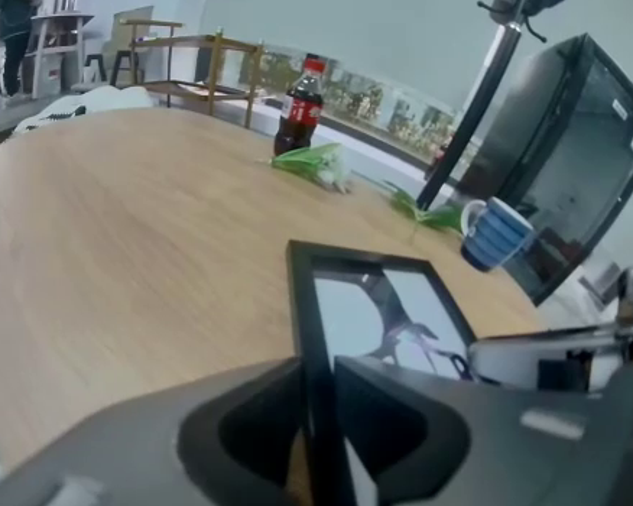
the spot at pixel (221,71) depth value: 122.3 cm
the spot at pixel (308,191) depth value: 26.7 cm
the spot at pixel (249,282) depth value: 13.9 cm
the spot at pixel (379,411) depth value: 6.9 cm
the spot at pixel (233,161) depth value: 27.2 cm
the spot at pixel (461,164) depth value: 94.9 cm
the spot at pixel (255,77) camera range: 71.7 cm
